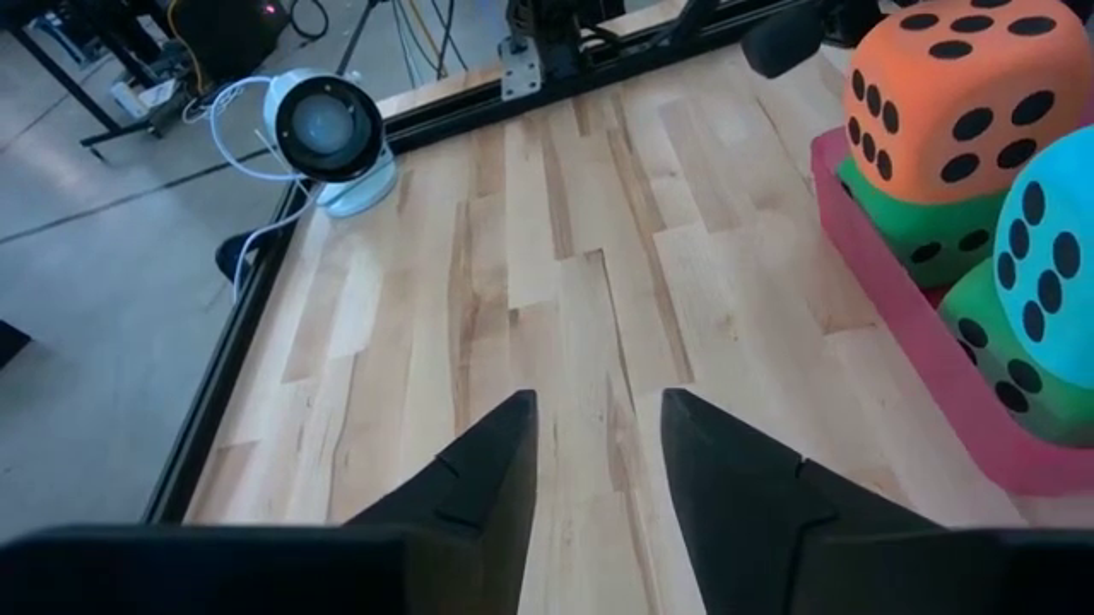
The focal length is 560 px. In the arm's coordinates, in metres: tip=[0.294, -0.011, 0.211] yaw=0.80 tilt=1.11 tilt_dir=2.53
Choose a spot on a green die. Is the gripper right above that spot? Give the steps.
Green die: at (1050, 404)
Where the gripper would land: below the picture
Gap right in the picture ≈ 0.157 m
Gap up in the picture ≈ 0.066 m
Picture right, in the arm's axes = (cos(yaw), sin(yaw)) = (cos(0.80), sin(0.80)) = (0.697, 0.717)
Picture up, in the arm's axes = (-sin(yaw), cos(yaw)) = (-0.717, 0.697)
Move = gap right × picture right + gap up × picture up = 0.157 × (0.697, 0.717) + 0.066 × (-0.717, 0.697) = (0.062, 0.159) m
Goal = tip + move = (0.294, -0.011) + (0.062, 0.159) = (0.356, 0.148) m
Length of the move = √(0.062² + 0.159²) = 0.171 m
Lined up (within 0.02 m)? 0.171 ≥ 0.02, so no
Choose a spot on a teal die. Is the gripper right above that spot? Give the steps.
Teal die: at (1046, 219)
Where the gripper would land: below the picture
Gap right in the picture ≈ 0.158 m
Gap up in the picture ≈ 0.106 m
Picture right, in the arm's axes = (cos(yaw), sin(yaw)) = (cos(0.80), sin(0.80)) = (0.697, 0.717)
Picture up, in the arm's axes = (-sin(yaw), cos(yaw)) = (-0.717, 0.697)
Move = gap right × picture right + gap up × picture up = 0.158 × (0.697, 0.717) + 0.106 × (-0.717, 0.697) = (0.034, 0.187) m
Goal = tip + move = (0.294, -0.011) + (0.034, 0.187) = (0.328, 0.176) m
Length of the move = √(0.034² + 0.187²) = 0.190 m
Lined up (within 0.02 m)? 0.190 ≥ 0.02, so no
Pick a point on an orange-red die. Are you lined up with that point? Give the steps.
Orange-red die: at (966, 93)
Where the gripper would land: below the picture
Gap right in the picture ≈ 0.157 m
Gap up in the picture ≈ 0.174 m
Picture right, in the arm's axes = (cos(yaw), sin(yaw)) = (cos(0.80), sin(0.80)) = (0.697, 0.717)
Picture up, in the arm's axes = (-sin(yaw), cos(yaw)) = (-0.717, 0.697)
Move = gap right × picture right + gap up × picture up = 0.157 × (0.697, 0.717) + 0.174 × (-0.717, 0.697) = (-0.015, 0.234) m
Goal = tip + move = (0.294, -0.011) + (-0.015, 0.234) = (0.279, 0.223) m
Length of the move = √((-0.015)² + 0.234²) = 0.234 m
Lined up (within 0.02 m)? 0.234 ≥ 0.02, so no
